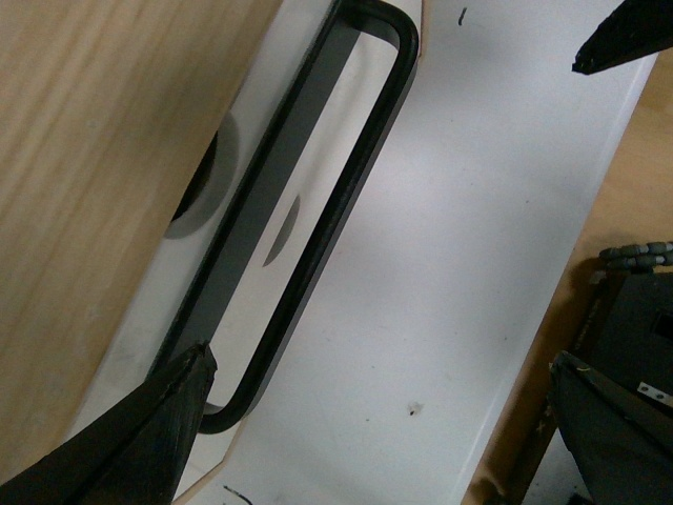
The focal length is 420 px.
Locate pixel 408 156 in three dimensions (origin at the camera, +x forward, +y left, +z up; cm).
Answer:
(31.5, -5.4, 7.7)

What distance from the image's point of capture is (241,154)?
136 mm

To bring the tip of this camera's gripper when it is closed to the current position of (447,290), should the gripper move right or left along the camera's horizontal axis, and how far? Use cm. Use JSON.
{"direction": "right", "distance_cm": 7.0}

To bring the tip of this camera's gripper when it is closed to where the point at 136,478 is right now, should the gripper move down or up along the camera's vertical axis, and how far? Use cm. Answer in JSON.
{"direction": "down", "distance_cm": 1.7}

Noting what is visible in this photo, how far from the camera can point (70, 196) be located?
0.101 meters

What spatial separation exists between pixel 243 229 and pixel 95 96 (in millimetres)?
62

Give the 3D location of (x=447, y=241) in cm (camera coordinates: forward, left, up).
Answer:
(30.3, -8.0, 1.3)

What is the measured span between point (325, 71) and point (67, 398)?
13.2 cm

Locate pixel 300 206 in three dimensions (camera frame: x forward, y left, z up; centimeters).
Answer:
(20.4, 1.8, 2.5)

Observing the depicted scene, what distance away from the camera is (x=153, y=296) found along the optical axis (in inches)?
4.74

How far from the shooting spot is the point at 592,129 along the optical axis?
29.3cm

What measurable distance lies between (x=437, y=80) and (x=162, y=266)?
0.272 meters

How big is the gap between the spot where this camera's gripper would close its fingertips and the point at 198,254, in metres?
0.068

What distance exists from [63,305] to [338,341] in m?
0.220

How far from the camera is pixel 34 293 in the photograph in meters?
0.107

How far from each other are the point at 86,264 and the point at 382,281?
225mm

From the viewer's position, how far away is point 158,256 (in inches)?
4.57

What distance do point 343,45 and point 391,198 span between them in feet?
0.530

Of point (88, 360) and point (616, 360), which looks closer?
point (88, 360)

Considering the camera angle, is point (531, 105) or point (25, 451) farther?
point (531, 105)

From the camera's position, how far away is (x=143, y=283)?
115 mm

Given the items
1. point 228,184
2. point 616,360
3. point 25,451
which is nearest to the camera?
point 25,451

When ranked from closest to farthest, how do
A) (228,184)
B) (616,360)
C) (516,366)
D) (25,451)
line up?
(25,451) → (228,184) → (516,366) → (616,360)

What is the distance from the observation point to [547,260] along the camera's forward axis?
0.947ft

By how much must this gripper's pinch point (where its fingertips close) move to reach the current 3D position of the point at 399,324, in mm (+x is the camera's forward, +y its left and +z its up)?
(201, -36, -26)

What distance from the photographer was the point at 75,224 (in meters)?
0.103

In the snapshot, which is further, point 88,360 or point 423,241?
point 423,241
